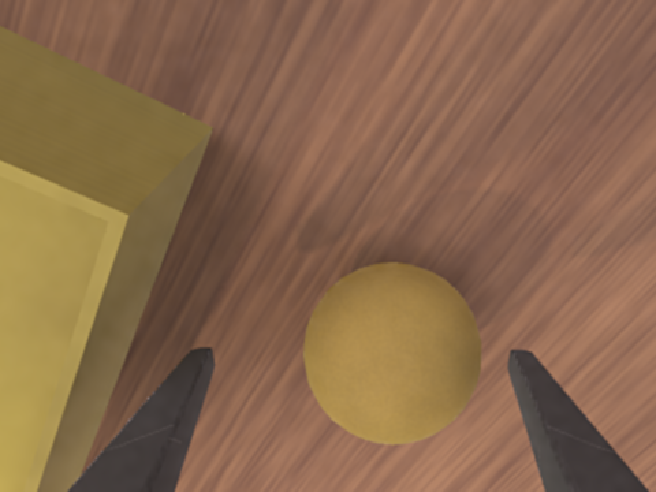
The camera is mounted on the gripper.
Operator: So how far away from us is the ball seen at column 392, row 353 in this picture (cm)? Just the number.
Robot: 10.1
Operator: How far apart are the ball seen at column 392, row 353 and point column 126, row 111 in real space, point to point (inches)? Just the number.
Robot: 2.7
